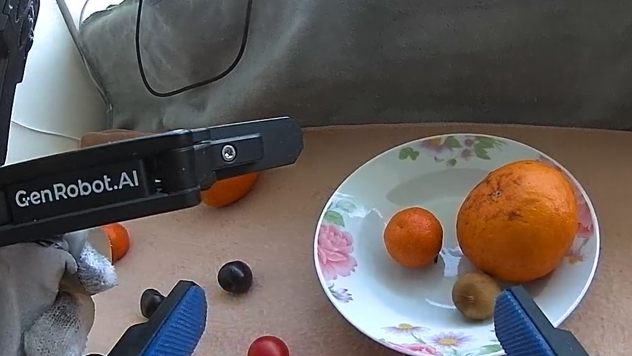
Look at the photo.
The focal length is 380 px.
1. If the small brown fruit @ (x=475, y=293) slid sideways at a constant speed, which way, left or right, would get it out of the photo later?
left
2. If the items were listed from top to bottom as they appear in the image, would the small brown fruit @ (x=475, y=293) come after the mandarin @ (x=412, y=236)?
yes
